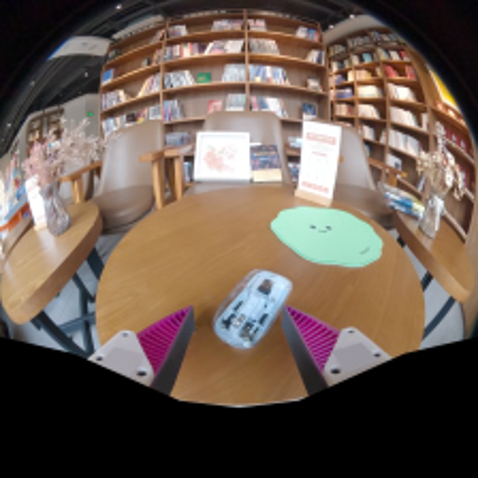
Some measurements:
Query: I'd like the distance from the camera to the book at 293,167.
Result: 191.0 centimeters.
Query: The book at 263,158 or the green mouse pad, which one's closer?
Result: The green mouse pad.
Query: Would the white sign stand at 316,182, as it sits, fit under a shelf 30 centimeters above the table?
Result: Yes.
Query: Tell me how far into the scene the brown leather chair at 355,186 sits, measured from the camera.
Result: 99.7 centimeters.
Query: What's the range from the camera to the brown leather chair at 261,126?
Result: 94.9 centimeters.
